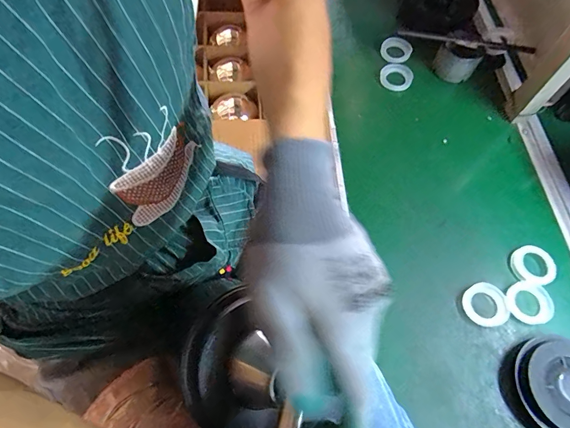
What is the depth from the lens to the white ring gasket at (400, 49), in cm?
71.0
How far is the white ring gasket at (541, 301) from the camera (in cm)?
50.1
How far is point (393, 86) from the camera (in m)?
0.671
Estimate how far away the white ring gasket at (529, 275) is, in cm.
52.2
